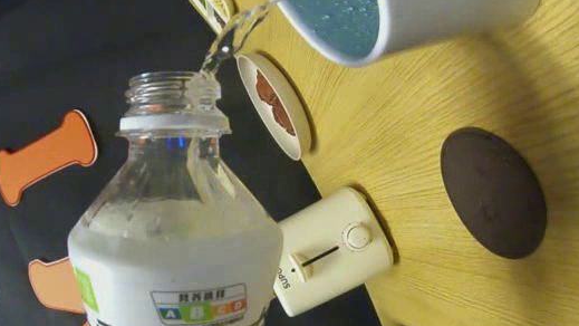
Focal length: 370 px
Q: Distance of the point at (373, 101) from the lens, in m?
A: 0.332 m
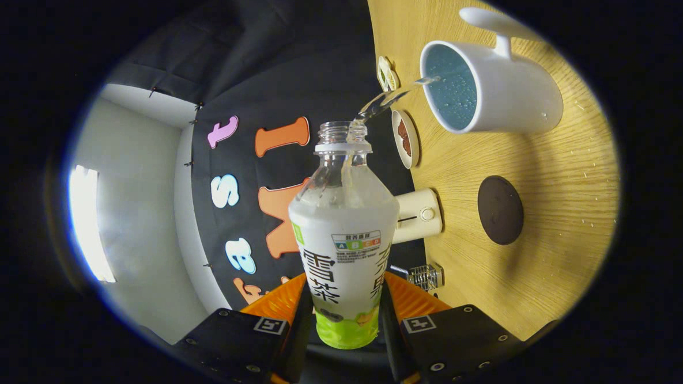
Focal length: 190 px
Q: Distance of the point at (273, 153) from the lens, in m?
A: 0.822 m
